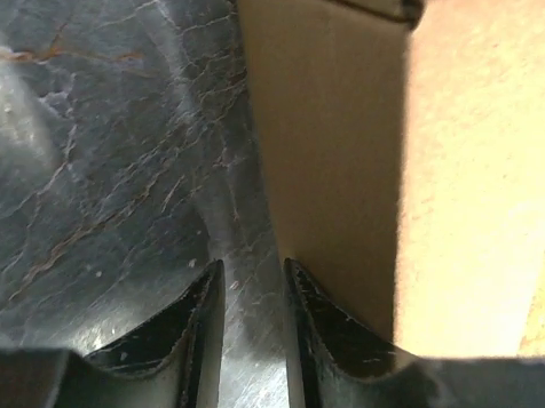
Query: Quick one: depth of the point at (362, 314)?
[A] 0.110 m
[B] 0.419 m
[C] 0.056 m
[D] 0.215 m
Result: [A] 0.110 m
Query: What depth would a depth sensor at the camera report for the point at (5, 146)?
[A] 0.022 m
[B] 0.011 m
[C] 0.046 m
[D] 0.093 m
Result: [D] 0.093 m
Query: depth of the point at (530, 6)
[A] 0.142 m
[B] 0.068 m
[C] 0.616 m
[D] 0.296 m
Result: [B] 0.068 m
